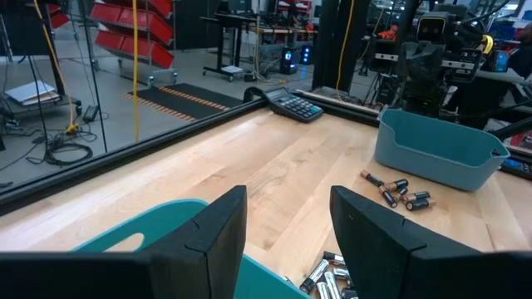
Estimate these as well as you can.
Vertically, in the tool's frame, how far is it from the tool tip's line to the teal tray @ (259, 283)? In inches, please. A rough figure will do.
down by 3 in
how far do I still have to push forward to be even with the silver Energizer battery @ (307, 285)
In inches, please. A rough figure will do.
about 4 in
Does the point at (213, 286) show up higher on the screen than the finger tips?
no
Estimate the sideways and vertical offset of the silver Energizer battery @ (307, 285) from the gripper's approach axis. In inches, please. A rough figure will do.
right by 1 in / down by 6 in
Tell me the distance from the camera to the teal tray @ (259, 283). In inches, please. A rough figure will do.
about 7 in
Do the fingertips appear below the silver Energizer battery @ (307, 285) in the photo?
no
